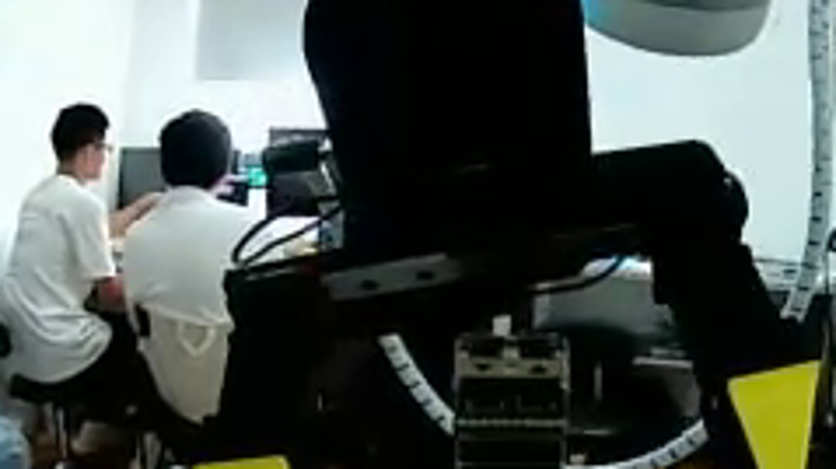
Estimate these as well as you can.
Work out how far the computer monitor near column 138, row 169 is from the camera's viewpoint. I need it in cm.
283.6 cm.
